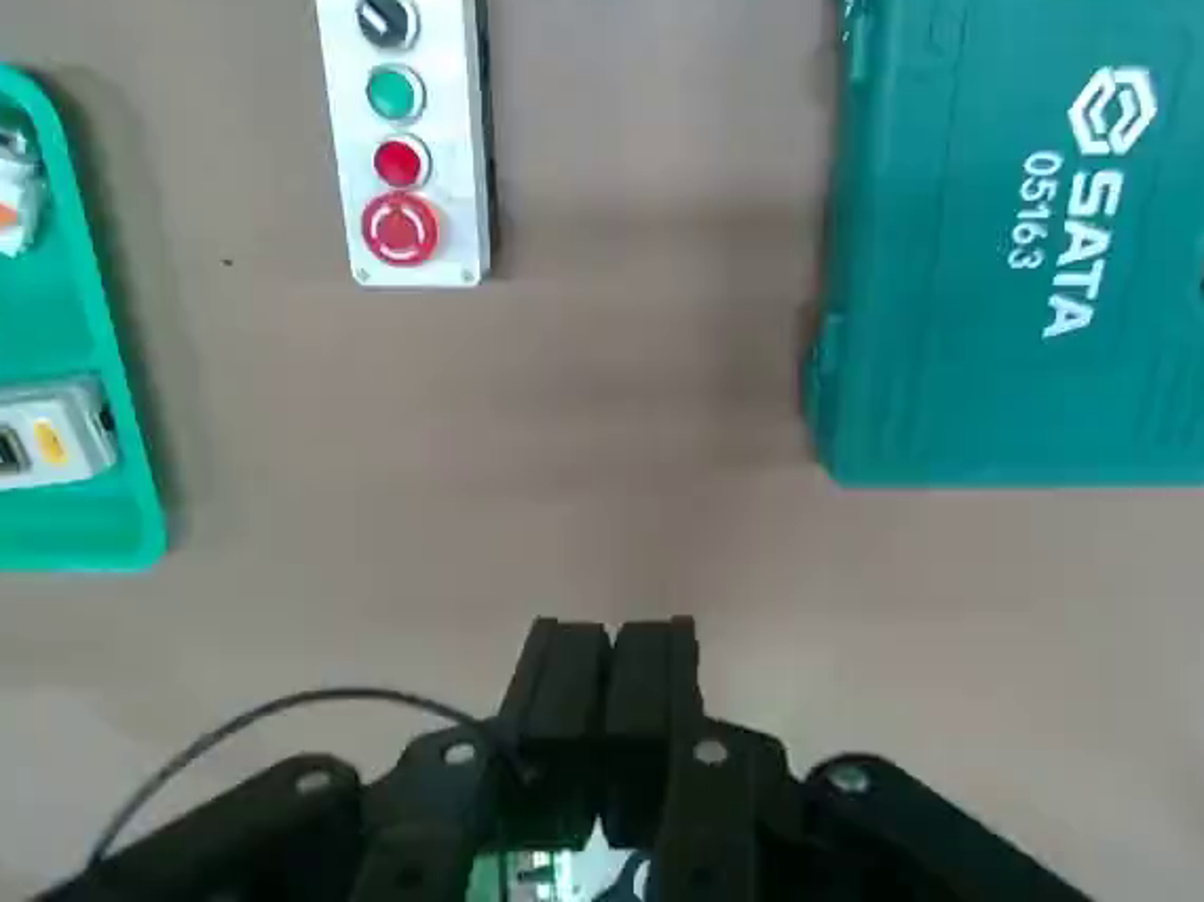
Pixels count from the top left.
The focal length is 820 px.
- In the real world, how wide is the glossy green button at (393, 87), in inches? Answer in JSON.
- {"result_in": 1.1}
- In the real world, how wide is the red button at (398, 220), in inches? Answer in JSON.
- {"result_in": 1.5}
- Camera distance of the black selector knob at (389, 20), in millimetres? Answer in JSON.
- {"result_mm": 386}
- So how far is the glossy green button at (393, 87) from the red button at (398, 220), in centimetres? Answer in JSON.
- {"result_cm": 6.5}
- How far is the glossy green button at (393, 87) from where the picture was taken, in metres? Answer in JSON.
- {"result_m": 0.401}
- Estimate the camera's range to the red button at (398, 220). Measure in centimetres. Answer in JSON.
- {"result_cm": 41.8}
